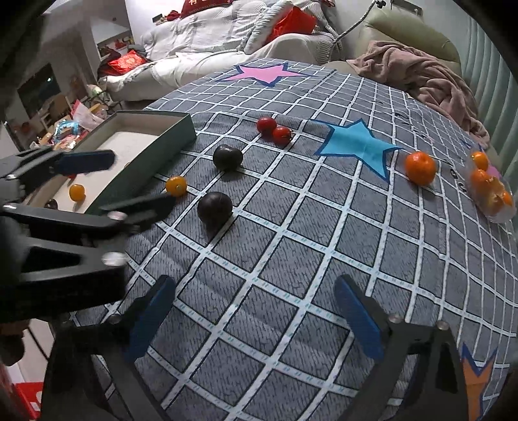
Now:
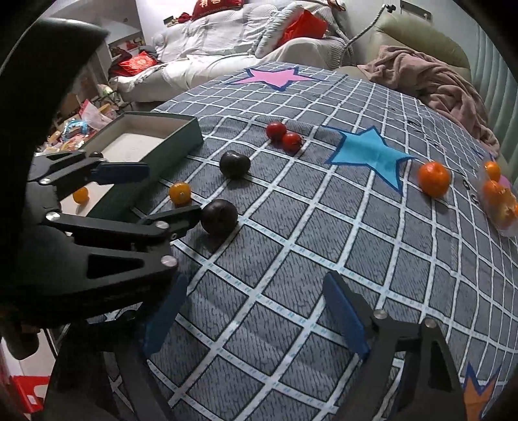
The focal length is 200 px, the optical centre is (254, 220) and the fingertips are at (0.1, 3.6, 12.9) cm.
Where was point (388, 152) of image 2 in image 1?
[376, 143]
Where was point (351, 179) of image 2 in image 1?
[339, 169]
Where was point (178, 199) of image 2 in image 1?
[175, 192]
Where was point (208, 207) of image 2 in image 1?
[205, 199]
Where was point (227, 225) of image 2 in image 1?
[222, 215]
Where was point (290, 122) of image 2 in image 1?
[279, 117]
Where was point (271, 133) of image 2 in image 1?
[261, 128]
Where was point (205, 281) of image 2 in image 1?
[203, 268]
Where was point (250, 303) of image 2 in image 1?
[247, 286]
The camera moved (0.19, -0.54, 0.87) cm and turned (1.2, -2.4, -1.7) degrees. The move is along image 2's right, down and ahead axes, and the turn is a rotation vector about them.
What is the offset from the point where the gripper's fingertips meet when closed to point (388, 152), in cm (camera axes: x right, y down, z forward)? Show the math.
Same point in image 1: (376, 143)
Lens distortion: too large to triangulate
Estimated depth ≈ 18.1 cm
Right of the camera ≈ 15.4 cm
Down from the camera ≈ -7.8 cm
From the fingertips = (right, down, depth) − fingertips = (15.4, -7.8, 18.1) − (0.1, 3.6, 12.9) = (15.3, -11.4, 5.2) cm
Would the fingertips close on that exact spot? no
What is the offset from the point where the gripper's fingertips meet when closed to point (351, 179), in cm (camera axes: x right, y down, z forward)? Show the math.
Same point in image 1: (339, 169)
Lens distortion: too large to triangulate
Estimated depth ≈ 16.9 cm
Right of the camera ≈ 9.1 cm
Down from the camera ≈ -3.9 cm
From the fingertips = (right, down, depth) − fingertips = (9.1, -3.9, 16.9) − (0.1, 3.6, 12.9) = (9.0, -7.5, 4.0) cm
Would the fingertips close on that exact spot? no
